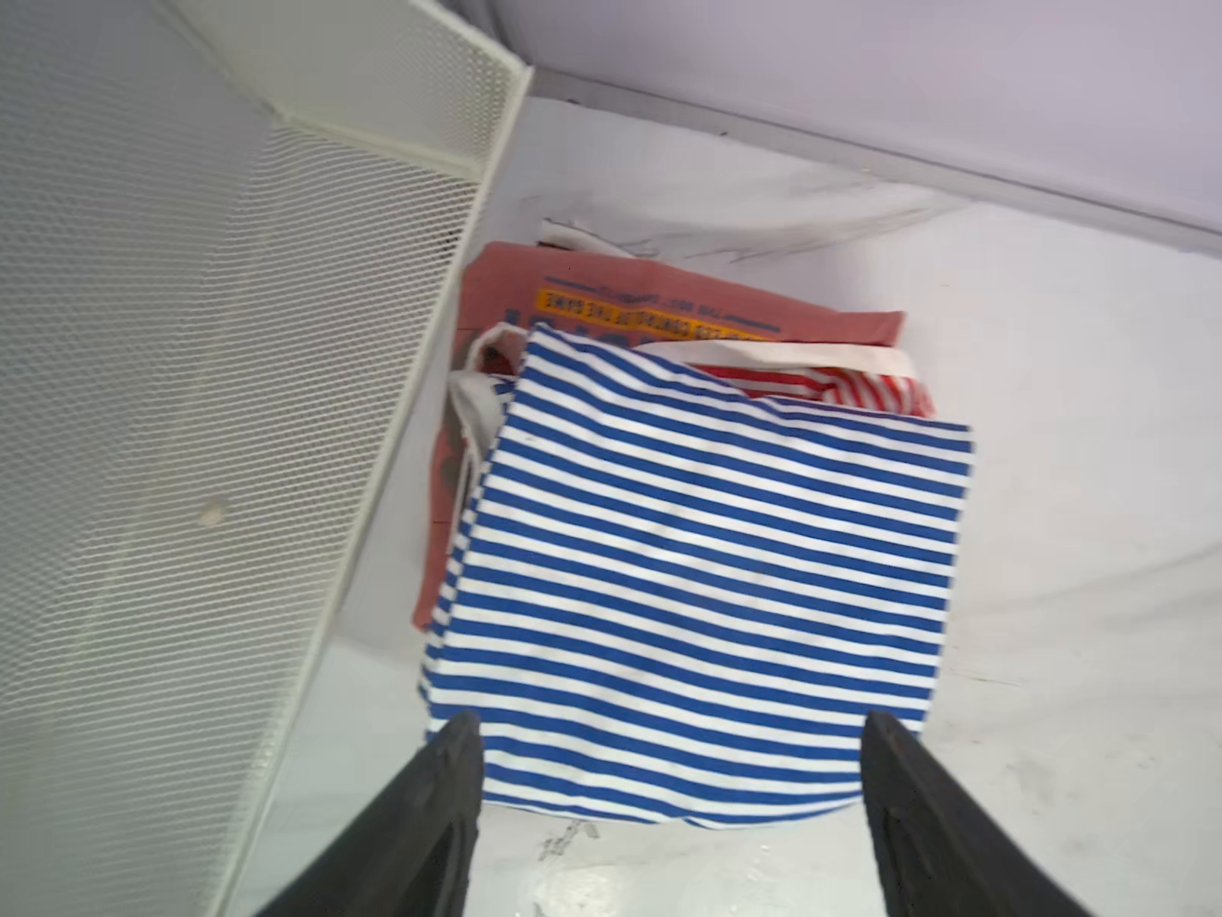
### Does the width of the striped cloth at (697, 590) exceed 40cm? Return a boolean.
false

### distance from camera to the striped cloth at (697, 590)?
22.5cm

